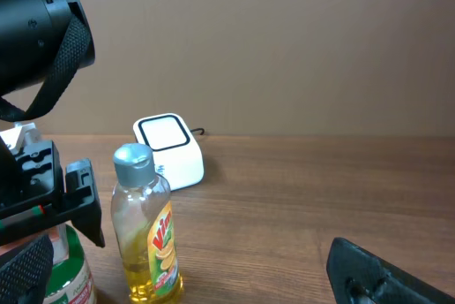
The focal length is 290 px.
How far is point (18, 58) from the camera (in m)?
0.14
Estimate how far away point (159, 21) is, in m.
0.55
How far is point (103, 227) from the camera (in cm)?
39.1
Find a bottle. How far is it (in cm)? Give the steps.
Pixel: (141, 204)
Endpoints: (114, 229), (173, 221)
Apparent size = sqrt((173 - 114)^2 + (229 - 221)^2) = 60 px
Real size ≈ 4.9 cm
Depth = focal length * real size / apparent size = 290 * 4.9 / 60 = 23.7 cm
